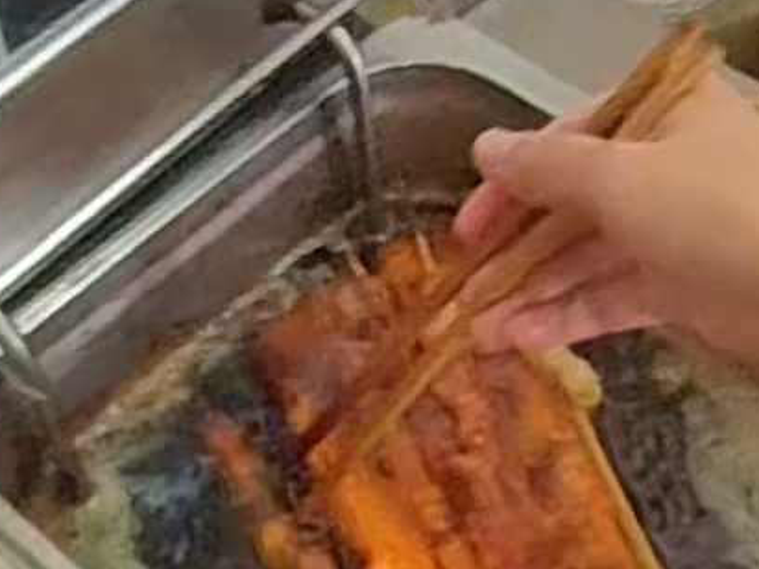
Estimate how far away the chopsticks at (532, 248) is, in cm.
45.0
